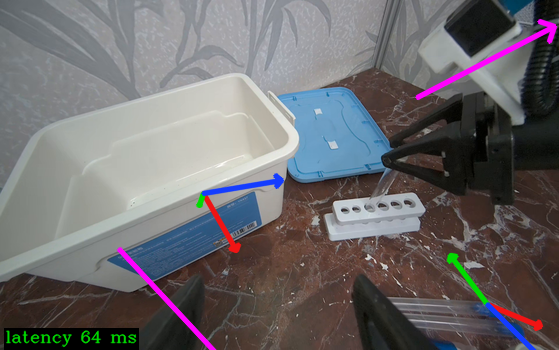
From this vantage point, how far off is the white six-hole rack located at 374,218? 30.5 centimetres
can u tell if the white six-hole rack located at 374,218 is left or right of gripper Right
